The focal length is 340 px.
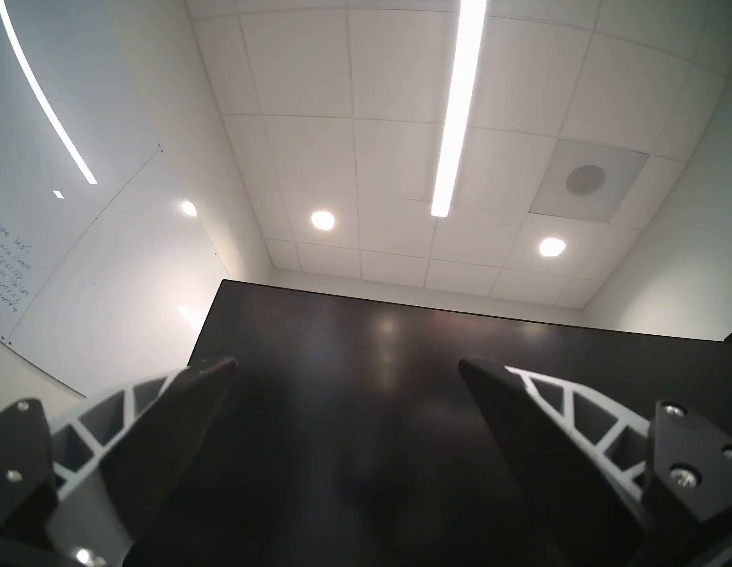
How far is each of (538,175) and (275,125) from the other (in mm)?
1726

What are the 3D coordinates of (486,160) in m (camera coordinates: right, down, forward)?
(0.759, -0.765, 2.064)

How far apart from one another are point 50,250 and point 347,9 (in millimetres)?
1735

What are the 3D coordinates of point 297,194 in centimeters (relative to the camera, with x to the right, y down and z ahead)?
(-52.6, -69.4, 256.2)

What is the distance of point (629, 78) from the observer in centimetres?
146.3

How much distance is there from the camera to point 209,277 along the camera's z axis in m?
2.290

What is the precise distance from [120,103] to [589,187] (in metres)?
2.667

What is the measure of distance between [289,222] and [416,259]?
45.03 inches

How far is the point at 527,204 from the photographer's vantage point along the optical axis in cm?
225.5

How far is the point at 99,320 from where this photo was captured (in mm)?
1399

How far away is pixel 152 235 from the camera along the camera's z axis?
1686 mm

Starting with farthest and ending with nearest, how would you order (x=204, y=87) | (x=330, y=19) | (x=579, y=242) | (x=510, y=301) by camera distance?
(x=510, y=301) → (x=579, y=242) → (x=204, y=87) → (x=330, y=19)

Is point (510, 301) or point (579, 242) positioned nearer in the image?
point (579, 242)

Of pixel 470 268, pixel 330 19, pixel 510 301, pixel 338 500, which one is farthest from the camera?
pixel 510 301

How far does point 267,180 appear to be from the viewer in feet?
8.221

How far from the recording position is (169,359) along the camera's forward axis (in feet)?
6.425

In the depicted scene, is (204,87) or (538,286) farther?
(538,286)

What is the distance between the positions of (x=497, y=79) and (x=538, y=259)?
1487 millimetres

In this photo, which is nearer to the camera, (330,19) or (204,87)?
(330,19)

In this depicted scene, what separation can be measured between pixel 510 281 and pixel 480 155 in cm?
129.0

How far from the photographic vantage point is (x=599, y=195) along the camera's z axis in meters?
2.081

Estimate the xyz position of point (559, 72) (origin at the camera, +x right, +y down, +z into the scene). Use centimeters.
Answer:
(99.7, -107.1, 154.9)

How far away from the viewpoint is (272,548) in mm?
262
